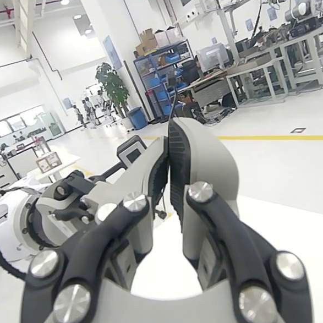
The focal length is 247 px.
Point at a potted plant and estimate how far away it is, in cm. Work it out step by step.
Position in the image: (109, 78)
Endpoints: (101, 64), (127, 111)
Size in pixels = √((127 − 101)² + (111 − 64)²) = 54 px
Real size ≈ 117.5 cm
Depth = focal length × real size ÷ size in pixels = 247 × 117.5 ÷ 54 = 537.5 cm
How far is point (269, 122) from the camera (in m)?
3.099
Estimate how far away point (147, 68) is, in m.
4.576
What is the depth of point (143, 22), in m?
4.566
